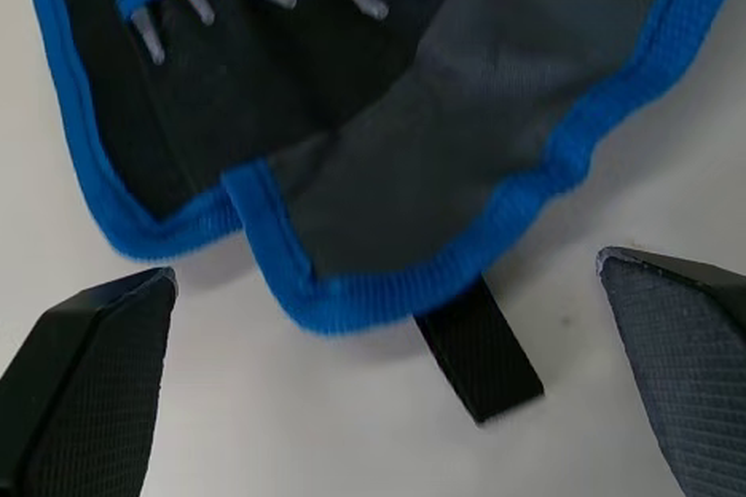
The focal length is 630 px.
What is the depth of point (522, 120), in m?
0.12
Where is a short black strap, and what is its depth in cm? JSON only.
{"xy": [480, 356], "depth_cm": 11.8}
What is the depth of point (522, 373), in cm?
11.4
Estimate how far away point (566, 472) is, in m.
0.11
